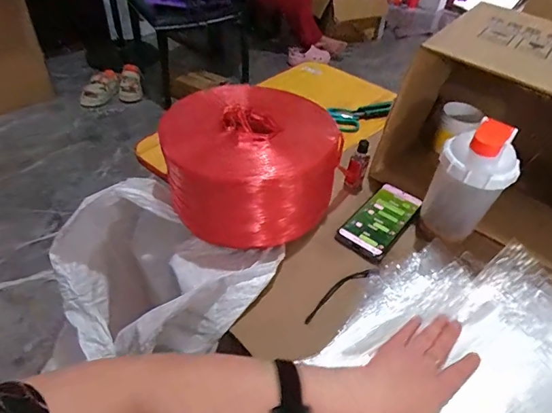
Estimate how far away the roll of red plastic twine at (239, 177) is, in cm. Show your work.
Opposite edges: (159, 144), (343, 144)
Real size across the line of sight ≈ 28.2 cm
Size in pixels = 343 − 159 = 184 px
Focal length ≈ 400 px
Distance from the camera = focal length × real size ÷ size in pixels = 400 × 28.2 ÷ 184 = 61.3 cm
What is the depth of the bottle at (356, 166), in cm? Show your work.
Opposite edges: (365, 139), (350, 192)
Real size across the line of sight ≈ 9.2 cm
Size in pixels = √((365 − 350)² + (192 − 139)²) = 55 px
Distance from the camera = focal length × real size ÷ size in pixels = 400 × 9.2 ÷ 55 = 66.9 cm
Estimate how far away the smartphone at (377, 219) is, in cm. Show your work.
Opposite edges: (403, 191), (354, 251)
Real size across the line of sight ≈ 12.3 cm
Size in pixels = √((403 − 354)² + (251 − 191)²) = 77 px
Distance from the camera = focal length × real size ÷ size in pixels = 400 × 12.3 ÷ 77 = 63.9 cm
